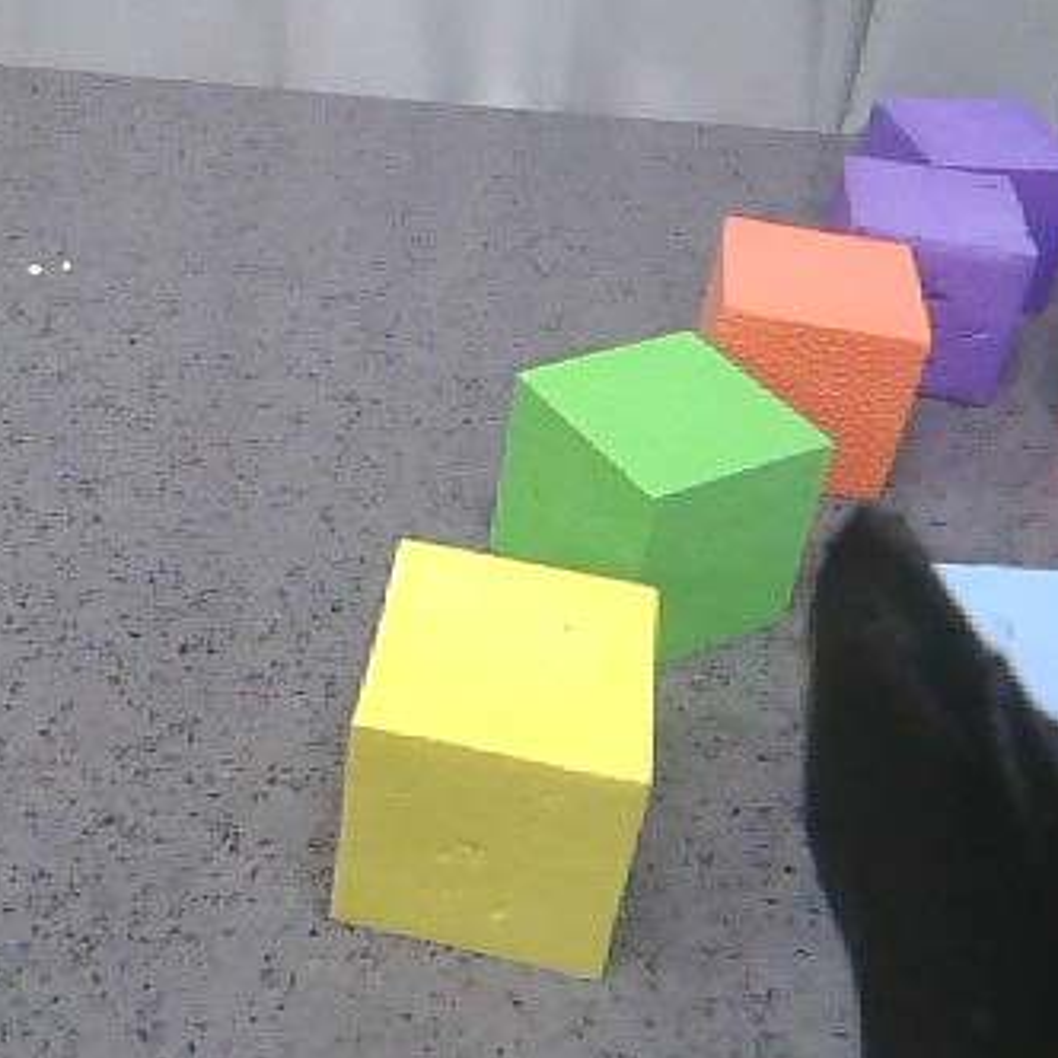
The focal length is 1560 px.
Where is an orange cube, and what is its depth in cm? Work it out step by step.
Location: (820, 310)
Endpoints: (703, 324), (918, 380)
Apparent size = √((918 - 703)² + (380 - 324)²) = 222 px
True size ≈ 6.3 cm
Distance = focal length × true size / apparent size = 1560 × 6.3 / 222 = 44.3 cm
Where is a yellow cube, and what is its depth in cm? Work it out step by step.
Location: (501, 734)
Endpoints: (457, 944), (544, 568)
Apparent size = √((544 - 457)² + (944 - 568)²) = 386 px
True size ≈ 8.2 cm
Distance = focal length × true size / apparent size = 1560 × 8.2 / 386 = 33.1 cm
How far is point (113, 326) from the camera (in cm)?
54.3
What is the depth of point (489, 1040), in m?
0.322
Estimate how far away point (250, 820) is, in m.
0.365
